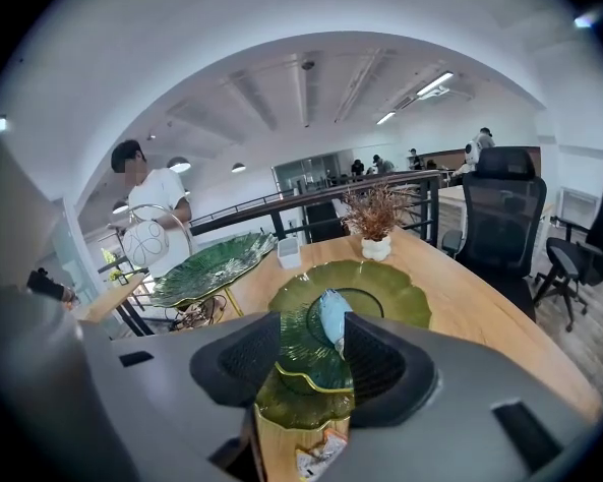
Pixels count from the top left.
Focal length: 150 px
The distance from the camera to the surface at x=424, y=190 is 102.1 cm.
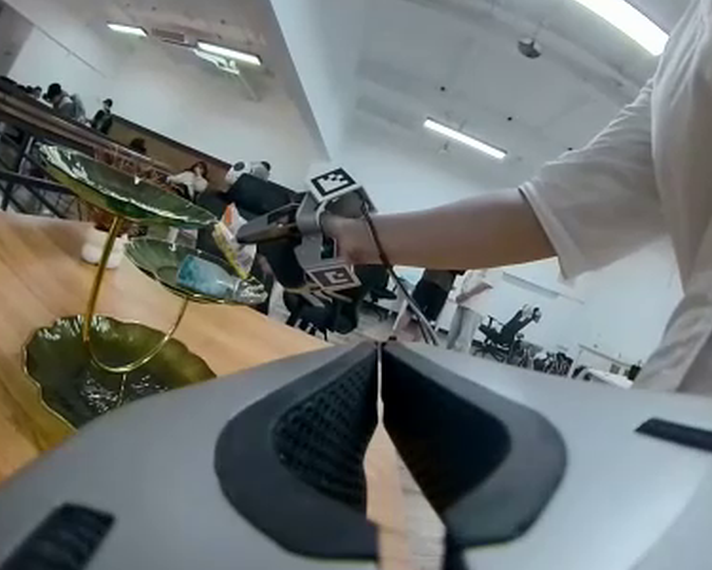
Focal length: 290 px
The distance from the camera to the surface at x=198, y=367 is 42.0 cm.
